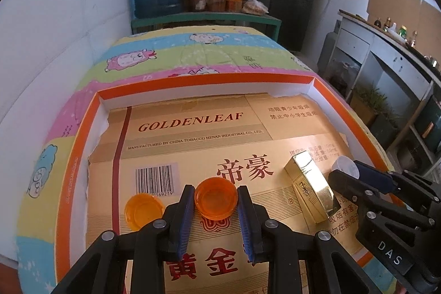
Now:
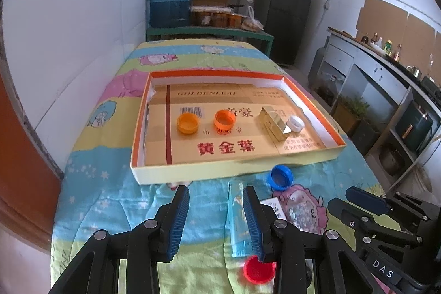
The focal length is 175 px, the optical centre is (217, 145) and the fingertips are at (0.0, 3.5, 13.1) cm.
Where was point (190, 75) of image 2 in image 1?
[166, 87]
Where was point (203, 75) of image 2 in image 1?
[186, 86]
